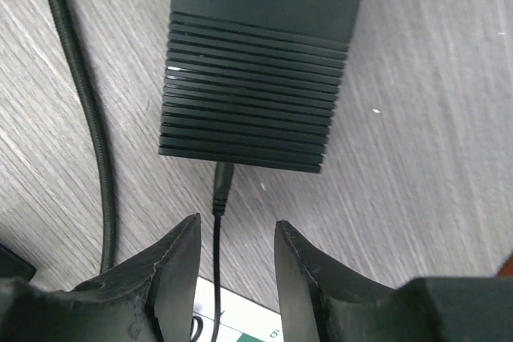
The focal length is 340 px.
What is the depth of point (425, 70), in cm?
15.5
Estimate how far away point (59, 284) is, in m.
0.173
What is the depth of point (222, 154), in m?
0.135
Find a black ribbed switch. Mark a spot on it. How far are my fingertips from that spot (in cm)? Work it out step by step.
Where the fingertips would meet: at (234, 224), depth ≈ 14.9 cm
Black ribbed switch: at (256, 54), depth ≈ 11.9 cm
Ahead = object depth - fingertip depth = 11.9 - 14.9 = -3.0 cm
Right of the fingertips ≈ 0.9 cm
Down from the fingertips ≈ -6.4 cm
Distance = √(ahead² + right² + down²) = √((-3.0)² + 0.9² + (-6.4)²) = 7.1 cm
